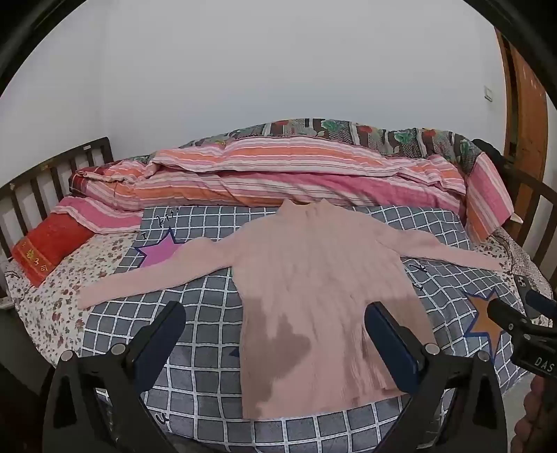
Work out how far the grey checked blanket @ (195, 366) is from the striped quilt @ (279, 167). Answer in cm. 51.3 centimetres
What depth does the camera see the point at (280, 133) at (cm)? 66.5 centimetres
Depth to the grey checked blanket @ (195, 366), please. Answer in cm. 24.6 centimetres
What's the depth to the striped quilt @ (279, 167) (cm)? 58.6 centimetres
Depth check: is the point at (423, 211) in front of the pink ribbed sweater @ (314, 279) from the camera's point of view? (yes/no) No
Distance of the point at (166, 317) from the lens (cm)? 8.4 centimetres
